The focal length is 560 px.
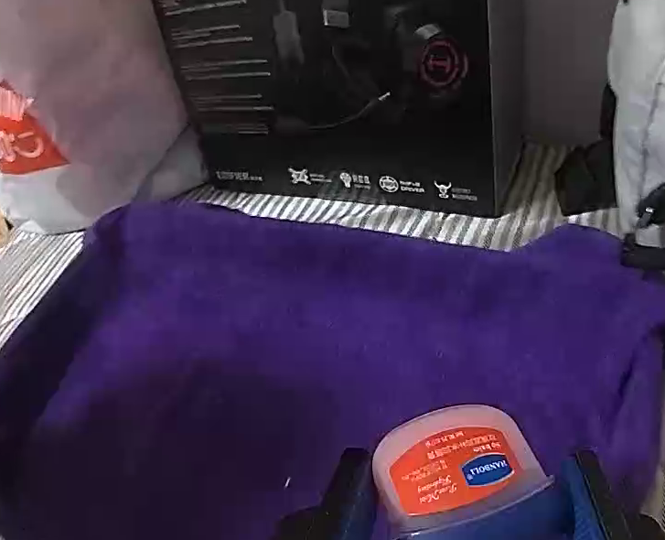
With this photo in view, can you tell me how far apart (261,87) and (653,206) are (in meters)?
0.238

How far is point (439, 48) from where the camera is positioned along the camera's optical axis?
0.870ft

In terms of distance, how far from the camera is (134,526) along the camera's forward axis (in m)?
0.229

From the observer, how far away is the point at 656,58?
171mm

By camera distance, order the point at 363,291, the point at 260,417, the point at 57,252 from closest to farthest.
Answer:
the point at 260,417
the point at 363,291
the point at 57,252

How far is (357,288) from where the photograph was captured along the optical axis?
286 millimetres

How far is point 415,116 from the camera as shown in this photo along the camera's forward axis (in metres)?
0.300

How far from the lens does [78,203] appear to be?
1.295ft

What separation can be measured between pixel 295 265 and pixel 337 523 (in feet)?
0.722

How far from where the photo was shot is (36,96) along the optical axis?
0.305 meters

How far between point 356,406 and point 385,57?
6.96 inches

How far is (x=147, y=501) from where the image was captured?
0.237 m

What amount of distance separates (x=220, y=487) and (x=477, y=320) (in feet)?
0.459

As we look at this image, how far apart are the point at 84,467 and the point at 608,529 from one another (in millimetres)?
262

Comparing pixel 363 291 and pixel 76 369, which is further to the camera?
pixel 76 369

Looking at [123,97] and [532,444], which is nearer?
[532,444]

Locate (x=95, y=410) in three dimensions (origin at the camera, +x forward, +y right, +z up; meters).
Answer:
(0.285, -0.134, -0.072)

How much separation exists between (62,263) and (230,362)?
0.215m

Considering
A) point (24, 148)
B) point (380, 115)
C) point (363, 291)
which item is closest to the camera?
point (363, 291)

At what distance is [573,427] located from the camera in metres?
0.208

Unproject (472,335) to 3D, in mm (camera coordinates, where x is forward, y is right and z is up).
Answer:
(252, 64, -30)

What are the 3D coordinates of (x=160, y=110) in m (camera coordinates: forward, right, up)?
(0.375, -0.125, 0.112)

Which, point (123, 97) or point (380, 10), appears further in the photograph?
point (123, 97)
